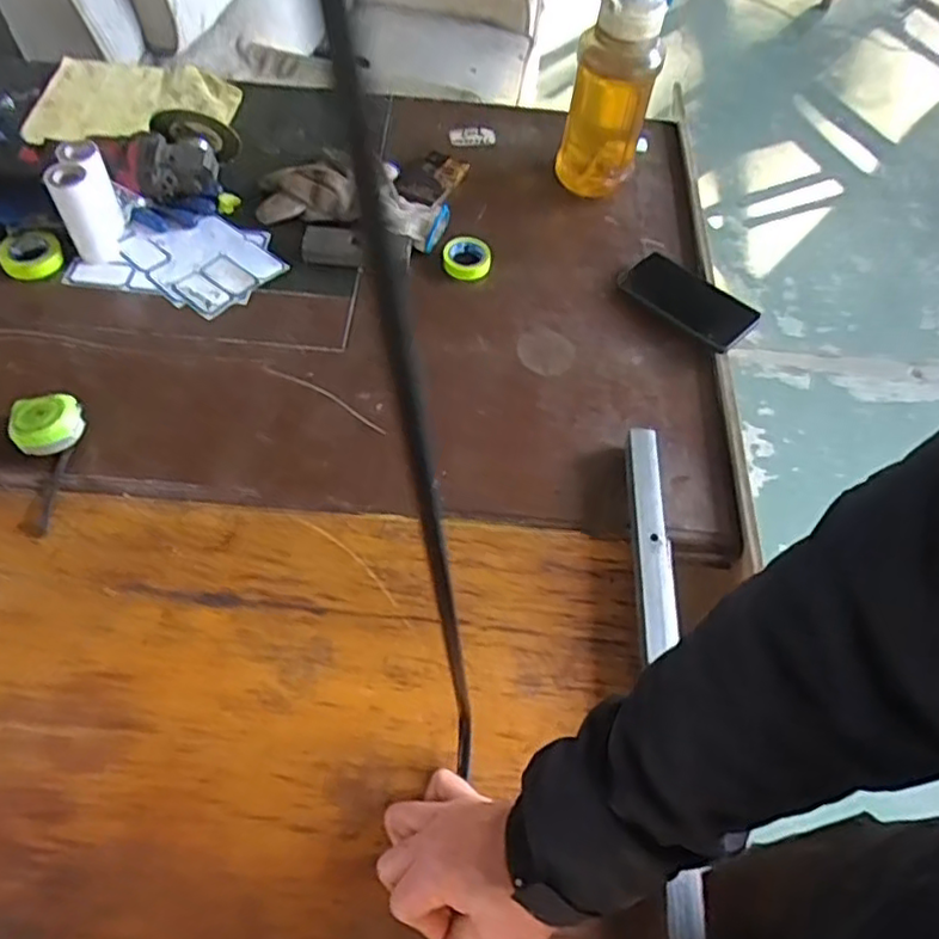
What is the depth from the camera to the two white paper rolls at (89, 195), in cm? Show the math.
Edges: (63, 143), (110, 263)
True span across the line of sight ~ 14.8 cm
Apparent span = sqrt((110 - 63)**2 + (263 - 143)**2) = 129 px
Focal length ~ 750 px
Depth = focal length * true span / apparent span = 750 * 14.8 / 129 = 86.0 cm
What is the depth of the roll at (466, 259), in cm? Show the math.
Edges: (442, 259), (491, 259)
True span across the line of sight ~ 6.0 cm
Apparent span = 491 - 442 = 49 px
Depth = focal length * true span / apparent span = 750 * 6.0 / 49 = 91.8 cm
